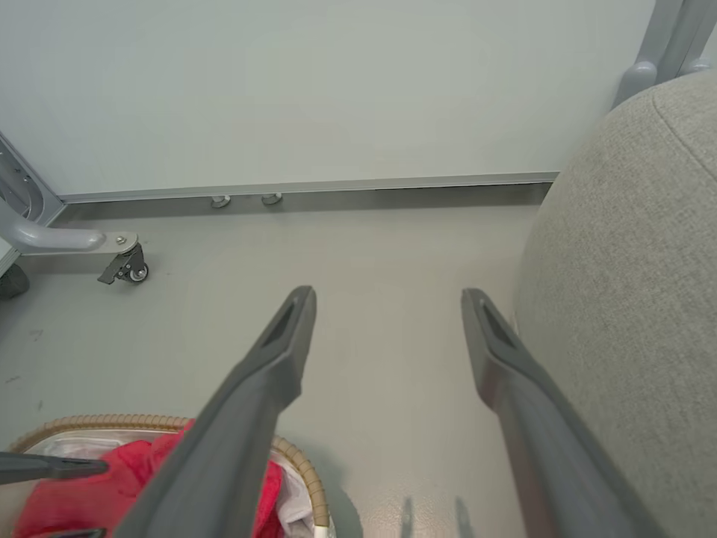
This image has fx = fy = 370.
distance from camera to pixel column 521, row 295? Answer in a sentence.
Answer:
The z-distance from the camera to pixel column 521, row 295 is 329 millimetres.
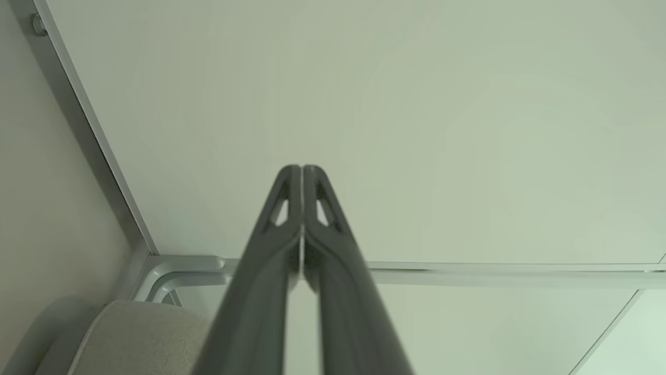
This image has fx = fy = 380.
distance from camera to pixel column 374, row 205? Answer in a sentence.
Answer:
The z-distance from the camera to pixel column 374, row 205 is 751 millimetres.
